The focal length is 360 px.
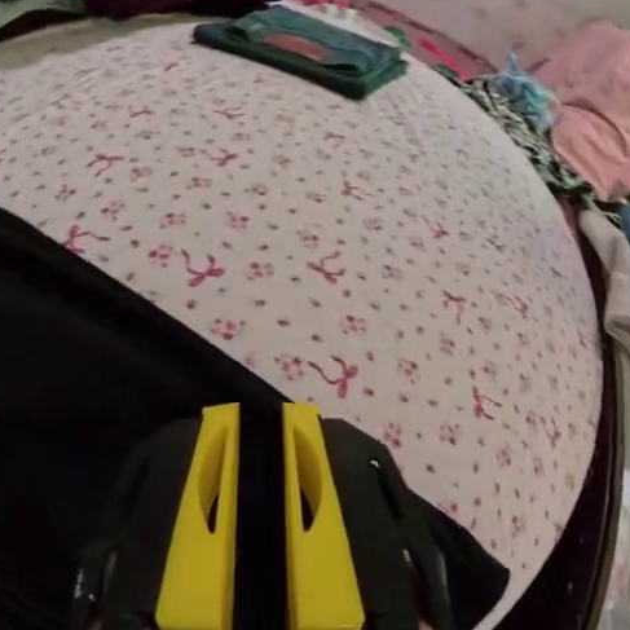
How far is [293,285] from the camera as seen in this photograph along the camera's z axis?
0.25 m

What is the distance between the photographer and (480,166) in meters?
0.51

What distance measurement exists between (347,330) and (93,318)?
160 millimetres

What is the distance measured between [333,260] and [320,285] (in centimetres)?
2.9

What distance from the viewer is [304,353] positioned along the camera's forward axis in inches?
8.86

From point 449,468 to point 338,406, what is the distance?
0.09 metres

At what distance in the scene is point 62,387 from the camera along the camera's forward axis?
156 mm

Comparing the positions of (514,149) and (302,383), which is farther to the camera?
(514,149)

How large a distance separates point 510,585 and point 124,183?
16.37 inches

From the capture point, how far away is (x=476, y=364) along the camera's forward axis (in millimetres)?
280

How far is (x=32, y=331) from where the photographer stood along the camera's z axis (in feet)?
0.54

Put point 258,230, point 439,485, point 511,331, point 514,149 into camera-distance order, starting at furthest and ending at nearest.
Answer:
point 514,149, point 511,331, point 258,230, point 439,485

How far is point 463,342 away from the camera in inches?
11.28

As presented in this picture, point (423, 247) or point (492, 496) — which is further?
point (423, 247)

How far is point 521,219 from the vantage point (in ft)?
1.53

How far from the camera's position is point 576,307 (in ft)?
1.36

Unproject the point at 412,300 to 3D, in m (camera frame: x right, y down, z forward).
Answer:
(0.076, -0.013, 0.287)

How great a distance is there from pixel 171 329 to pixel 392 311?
159 millimetres

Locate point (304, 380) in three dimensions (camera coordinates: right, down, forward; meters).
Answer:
(-0.006, 0.039, 0.215)

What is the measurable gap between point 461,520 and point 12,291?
321 mm

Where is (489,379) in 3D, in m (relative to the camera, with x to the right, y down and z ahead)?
(0.143, 0.046, 0.277)

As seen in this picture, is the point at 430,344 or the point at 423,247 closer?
the point at 430,344

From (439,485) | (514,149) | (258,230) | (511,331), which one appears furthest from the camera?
(514,149)
